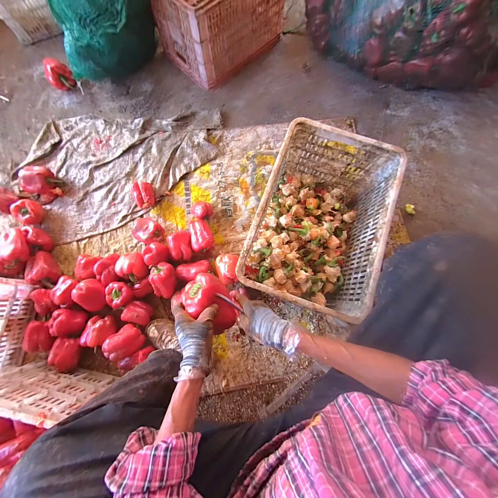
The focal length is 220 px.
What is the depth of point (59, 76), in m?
0.927
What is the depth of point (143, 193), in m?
0.832
